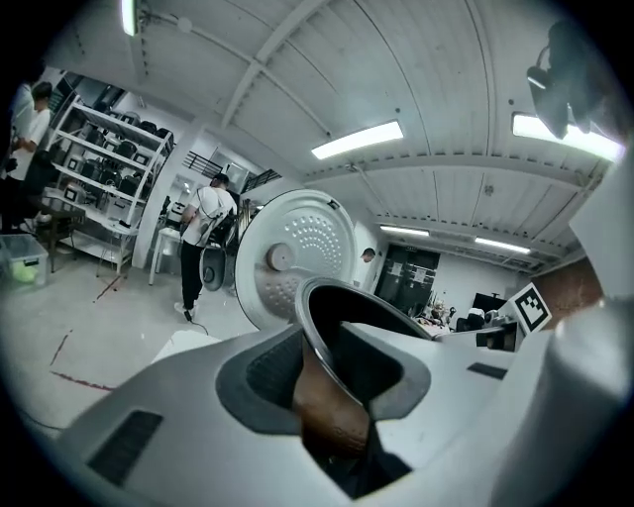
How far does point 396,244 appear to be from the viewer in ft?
15.778

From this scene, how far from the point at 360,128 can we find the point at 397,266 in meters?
4.291

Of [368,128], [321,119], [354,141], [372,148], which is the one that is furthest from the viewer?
[372,148]

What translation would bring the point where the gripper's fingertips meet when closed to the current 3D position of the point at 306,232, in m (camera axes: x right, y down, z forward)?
(-0.032, -0.088, 0.140)

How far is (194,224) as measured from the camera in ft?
3.738

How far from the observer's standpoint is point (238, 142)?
84.89 inches

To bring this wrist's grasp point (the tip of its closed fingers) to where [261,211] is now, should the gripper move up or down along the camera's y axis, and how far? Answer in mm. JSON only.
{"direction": "up", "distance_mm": 105}

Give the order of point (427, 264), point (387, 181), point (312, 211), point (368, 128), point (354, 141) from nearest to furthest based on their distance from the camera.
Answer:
point (312, 211) → point (368, 128) → point (354, 141) → point (387, 181) → point (427, 264)

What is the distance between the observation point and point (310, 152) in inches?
94.00

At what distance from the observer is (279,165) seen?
9.228 ft

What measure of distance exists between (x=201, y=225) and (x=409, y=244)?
5.051 meters

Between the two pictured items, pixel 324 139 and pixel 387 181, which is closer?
pixel 324 139

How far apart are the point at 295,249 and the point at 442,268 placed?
204.54 inches

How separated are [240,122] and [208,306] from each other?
9.759 ft

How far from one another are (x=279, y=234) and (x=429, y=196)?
10.041 ft

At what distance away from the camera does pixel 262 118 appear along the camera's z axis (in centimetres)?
177.6

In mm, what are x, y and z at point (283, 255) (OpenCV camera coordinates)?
(-54, 5, 217)

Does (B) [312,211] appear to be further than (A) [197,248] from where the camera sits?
No

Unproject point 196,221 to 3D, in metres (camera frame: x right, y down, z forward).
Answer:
(-1.151, -0.289, 1.143)

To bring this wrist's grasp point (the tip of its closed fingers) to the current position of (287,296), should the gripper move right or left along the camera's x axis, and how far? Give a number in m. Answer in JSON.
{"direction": "left", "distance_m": 0.063}

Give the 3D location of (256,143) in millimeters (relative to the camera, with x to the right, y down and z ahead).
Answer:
(-1235, -2098, 2360)

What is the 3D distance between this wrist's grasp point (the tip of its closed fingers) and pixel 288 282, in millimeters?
143

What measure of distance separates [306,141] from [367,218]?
2.418m

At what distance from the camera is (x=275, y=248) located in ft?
0.684

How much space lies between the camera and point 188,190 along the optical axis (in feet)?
13.625

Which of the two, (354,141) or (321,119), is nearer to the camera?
(354,141)

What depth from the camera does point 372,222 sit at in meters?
4.052
